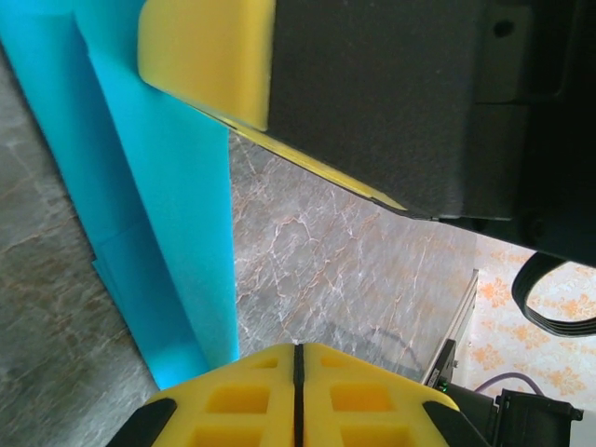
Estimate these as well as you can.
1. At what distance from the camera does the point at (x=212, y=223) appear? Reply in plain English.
Maybe 10.4 centimeters.
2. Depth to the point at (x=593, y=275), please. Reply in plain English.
Looks like 56.9 centimeters.
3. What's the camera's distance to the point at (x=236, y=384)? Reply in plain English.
I'd say 7.1 centimeters.
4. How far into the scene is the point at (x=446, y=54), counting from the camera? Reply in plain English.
5.4 centimeters.
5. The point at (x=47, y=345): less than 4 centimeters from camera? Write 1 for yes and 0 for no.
0
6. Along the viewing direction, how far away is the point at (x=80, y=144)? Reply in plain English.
About 7.3 centimeters.
